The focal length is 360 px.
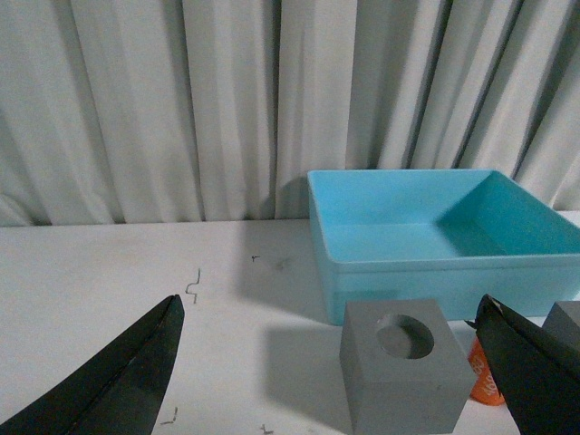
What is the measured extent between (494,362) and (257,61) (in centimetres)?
49.1

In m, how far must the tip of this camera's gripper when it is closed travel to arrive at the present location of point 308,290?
0.397

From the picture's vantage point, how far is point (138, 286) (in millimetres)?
495

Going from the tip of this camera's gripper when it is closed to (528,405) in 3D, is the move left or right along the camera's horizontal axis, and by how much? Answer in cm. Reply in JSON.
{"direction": "right", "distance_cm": 4.5}

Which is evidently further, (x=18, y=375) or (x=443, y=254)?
(x=443, y=254)

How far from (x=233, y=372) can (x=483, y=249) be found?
1.419ft

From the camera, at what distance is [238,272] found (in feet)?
1.714

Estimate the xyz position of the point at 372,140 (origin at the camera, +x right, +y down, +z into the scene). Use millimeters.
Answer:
(137, -135, 594)

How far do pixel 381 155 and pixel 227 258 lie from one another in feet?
0.984

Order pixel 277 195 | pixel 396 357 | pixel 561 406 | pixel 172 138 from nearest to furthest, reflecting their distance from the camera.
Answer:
pixel 561 406 < pixel 396 357 < pixel 172 138 < pixel 277 195

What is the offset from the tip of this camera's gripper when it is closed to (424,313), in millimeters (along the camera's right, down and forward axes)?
(120, 65, 242)

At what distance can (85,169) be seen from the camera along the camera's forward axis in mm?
567

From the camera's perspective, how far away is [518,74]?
0.532 metres

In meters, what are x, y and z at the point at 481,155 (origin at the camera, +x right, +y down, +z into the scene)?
(0.319, -0.112, 0.598)

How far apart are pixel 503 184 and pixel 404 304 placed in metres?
0.343

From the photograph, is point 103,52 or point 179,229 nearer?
point 103,52

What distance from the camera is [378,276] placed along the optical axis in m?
0.387

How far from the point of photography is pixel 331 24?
47.0 centimetres

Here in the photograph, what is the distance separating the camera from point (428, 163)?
601 millimetres

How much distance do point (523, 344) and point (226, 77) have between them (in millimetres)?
497

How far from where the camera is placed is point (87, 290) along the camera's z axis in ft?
1.601

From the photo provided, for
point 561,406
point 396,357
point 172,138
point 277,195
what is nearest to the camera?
point 561,406

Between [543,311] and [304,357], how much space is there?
0.307 m

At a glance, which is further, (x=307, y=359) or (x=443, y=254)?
(x=443, y=254)

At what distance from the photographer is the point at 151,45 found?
47.8 centimetres

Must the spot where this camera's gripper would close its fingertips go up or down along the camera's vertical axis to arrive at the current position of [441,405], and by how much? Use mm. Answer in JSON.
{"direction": "down", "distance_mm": 129}

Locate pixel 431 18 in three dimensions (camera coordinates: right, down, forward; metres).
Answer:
(0.194, -0.279, 0.490)
